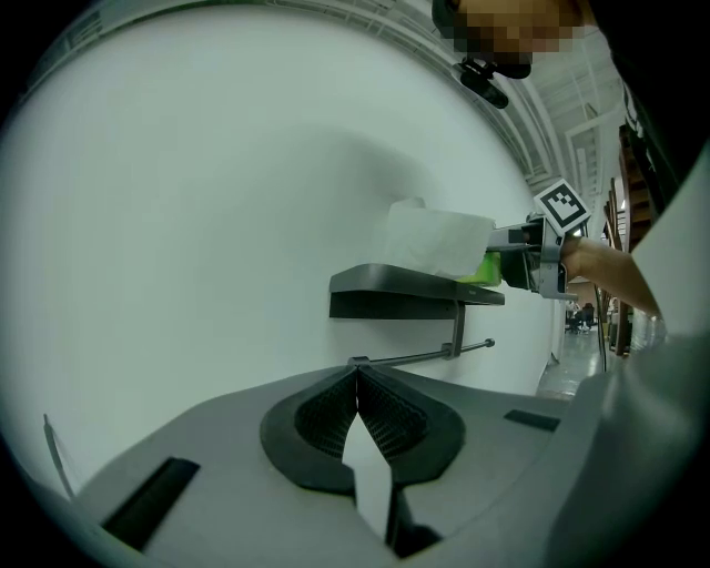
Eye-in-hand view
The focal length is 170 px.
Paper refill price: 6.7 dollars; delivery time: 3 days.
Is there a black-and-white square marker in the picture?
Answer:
Yes, there is a black-and-white square marker on the right side.
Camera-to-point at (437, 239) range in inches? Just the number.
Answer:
5.9
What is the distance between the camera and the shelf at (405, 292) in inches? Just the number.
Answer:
5.1
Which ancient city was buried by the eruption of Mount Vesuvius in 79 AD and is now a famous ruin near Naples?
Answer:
The city was Pompeii.
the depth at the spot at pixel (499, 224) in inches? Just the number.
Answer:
18.7
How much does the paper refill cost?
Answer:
6.7 dollars
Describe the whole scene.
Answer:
A wide fisheye view shows a pale wall with a dark grey shelf and a thin bar below it. On the right, a person's arm is next to a gripper with a patterned square marker, near a white item and something bright green. The jaws of another gripper fill the bottom, and an indoor space with an exposed ceiling is visible in the background.
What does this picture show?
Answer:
It shows a gripper's fisheye view of a dark grey wall shelf, with a person using another gripper near a white item beside it.
